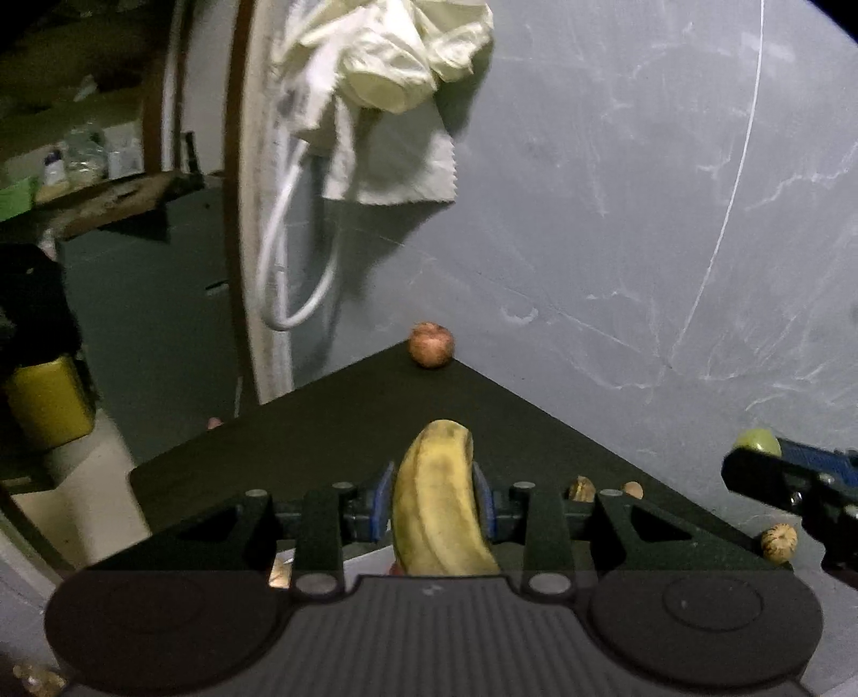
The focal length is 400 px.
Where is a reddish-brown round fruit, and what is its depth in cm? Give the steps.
Location: (430, 345)
Edges: (407, 345), (454, 345)
Span in pixels = 454 - 407 = 47 px
Real span ≈ 6.6 cm
Distance from the camera = focal length · real span / span in pixels = 400 · 6.6 / 47 = 56.2 cm
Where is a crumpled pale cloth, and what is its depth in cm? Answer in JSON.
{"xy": [386, 59], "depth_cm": 31.8}
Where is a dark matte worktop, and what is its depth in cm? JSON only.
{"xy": [333, 424], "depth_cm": 46.1}
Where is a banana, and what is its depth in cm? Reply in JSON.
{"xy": [437, 499], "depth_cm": 12.0}
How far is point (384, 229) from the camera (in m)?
0.611
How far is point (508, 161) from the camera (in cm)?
43.6
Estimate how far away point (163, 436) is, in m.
1.010
